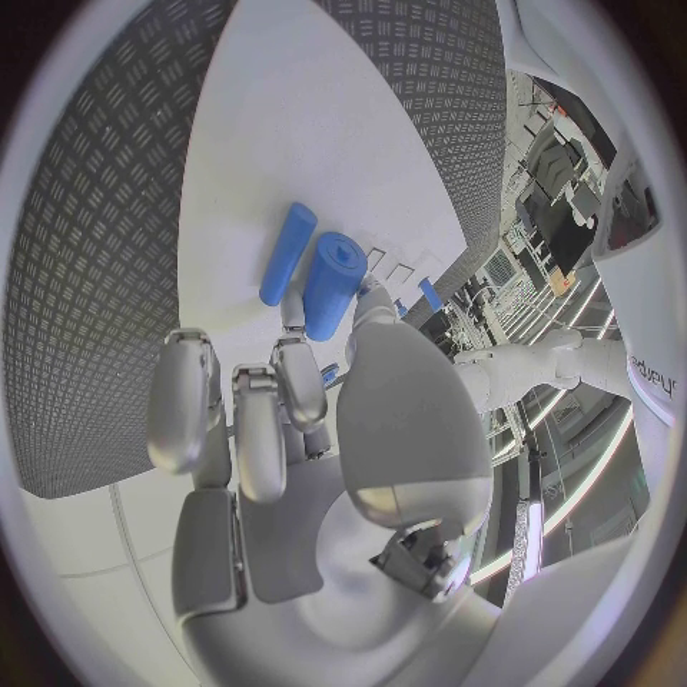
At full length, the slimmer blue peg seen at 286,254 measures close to 5.0 cm.
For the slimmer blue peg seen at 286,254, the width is 1.4 cm.
